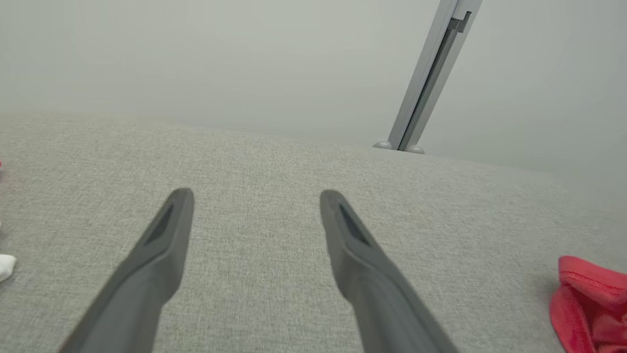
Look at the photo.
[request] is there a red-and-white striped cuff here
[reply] No.
[request] Is the spot at pixel (314, 26) less than 100 cm away from where the picture was taken?
[reply] Yes.
[request] Point to the grey post, then give the depth in cm.
[reply] (439, 57), 65.9 cm
